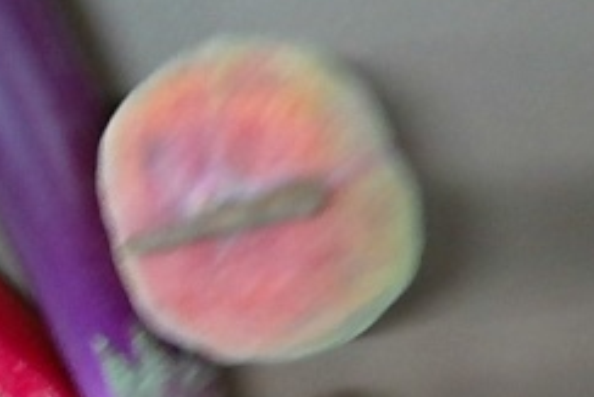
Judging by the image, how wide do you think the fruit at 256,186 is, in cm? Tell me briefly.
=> The fruit at 256,186 has a width of 7.0 cm.
